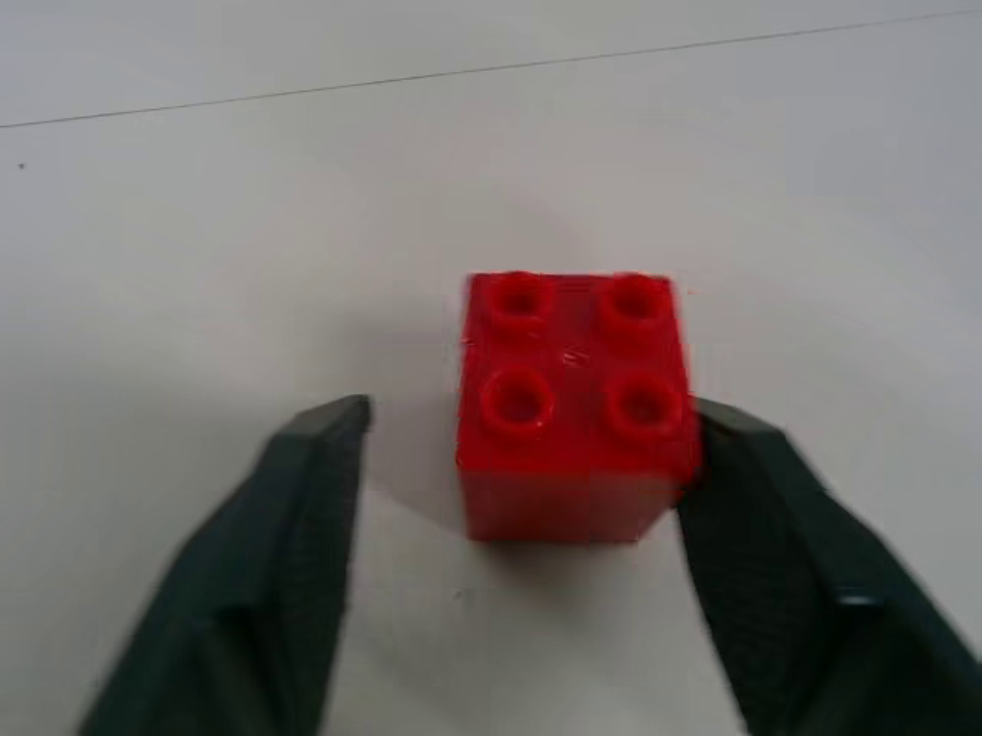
Could you tell me the width of the red cube, in cm?
3.2
Give me the range from the camera to the red cube. Give it in cm.
8.2
Can you estimate how long the red cube is, in cm?
4.4
